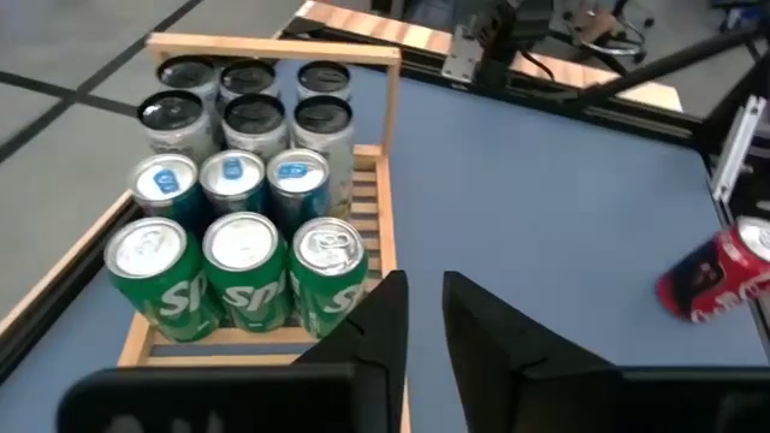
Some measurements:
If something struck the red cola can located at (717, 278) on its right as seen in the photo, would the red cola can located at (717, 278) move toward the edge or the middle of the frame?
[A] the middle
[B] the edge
A
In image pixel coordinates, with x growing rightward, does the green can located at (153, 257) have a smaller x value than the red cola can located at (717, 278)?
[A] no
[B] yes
B
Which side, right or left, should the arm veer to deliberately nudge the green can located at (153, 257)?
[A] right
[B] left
B
